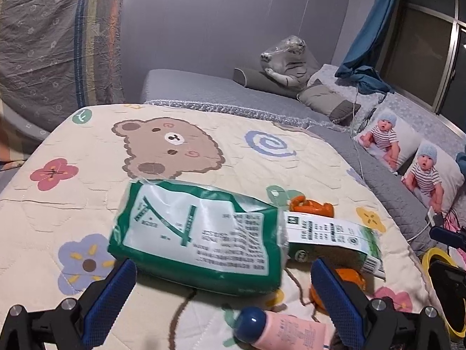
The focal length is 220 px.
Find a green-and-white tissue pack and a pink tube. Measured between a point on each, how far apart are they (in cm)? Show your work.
Green-and-white tissue pack: at (200, 239), depth ≈ 17.6 cm
Pink tube: at (285, 334), depth ≈ 14.7 cm
Difference across the image ≈ 10.5 cm
Depth difference = 17.6 − 14.7 = 2.9 cm
Distance = √(difference across the image² + depth difference²) = √(10.5² + 2.9²) = 10.9 cm
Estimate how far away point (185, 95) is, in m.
1.061
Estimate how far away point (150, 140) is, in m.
0.377
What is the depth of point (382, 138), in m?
1.090
